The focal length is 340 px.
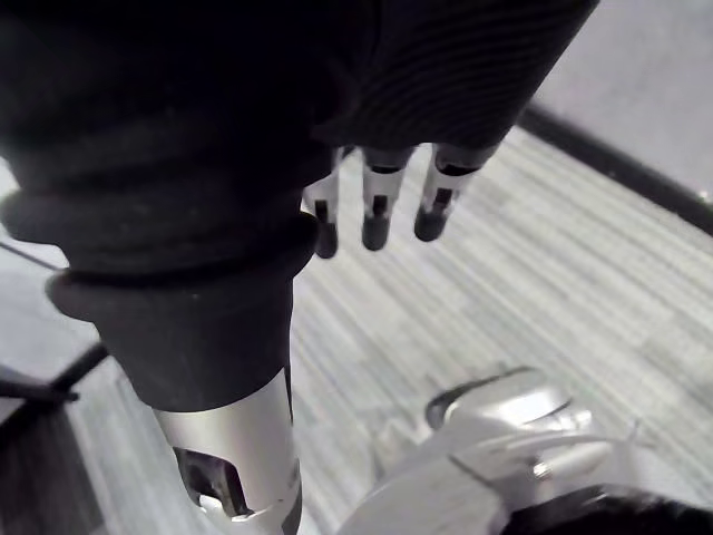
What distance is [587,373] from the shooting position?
0.557 meters

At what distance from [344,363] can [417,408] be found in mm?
157

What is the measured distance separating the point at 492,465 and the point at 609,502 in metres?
0.046

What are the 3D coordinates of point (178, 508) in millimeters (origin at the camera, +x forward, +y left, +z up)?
(636, 320, -434)

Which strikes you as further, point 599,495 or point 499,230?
point 499,230

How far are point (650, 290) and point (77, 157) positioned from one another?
77.6 centimetres

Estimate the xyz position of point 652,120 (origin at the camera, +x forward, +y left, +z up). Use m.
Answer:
(0.500, -0.457, 0.238)

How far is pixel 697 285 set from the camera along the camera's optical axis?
56.6cm

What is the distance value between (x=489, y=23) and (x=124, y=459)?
91.3cm

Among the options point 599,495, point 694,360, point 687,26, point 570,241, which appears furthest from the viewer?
point 570,241

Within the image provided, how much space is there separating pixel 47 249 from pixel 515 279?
0.806m

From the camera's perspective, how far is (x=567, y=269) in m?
0.629

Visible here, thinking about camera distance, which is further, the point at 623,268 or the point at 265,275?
the point at 623,268

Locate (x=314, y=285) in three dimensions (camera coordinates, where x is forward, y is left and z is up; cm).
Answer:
(74.6, 7.3, -1.3)

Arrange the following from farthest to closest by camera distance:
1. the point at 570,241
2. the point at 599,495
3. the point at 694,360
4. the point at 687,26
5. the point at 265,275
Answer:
the point at 570,241 > the point at 694,360 > the point at 687,26 > the point at 599,495 > the point at 265,275

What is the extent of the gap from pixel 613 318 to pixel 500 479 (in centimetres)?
57.6

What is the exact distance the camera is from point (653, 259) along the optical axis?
1.969ft

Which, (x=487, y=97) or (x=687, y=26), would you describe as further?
(x=687, y=26)

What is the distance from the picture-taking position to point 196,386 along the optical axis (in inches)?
3.02

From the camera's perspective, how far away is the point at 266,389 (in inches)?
3.32

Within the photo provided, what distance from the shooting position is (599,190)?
2.195ft

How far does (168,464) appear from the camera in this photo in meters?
0.675

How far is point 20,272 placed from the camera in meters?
0.530
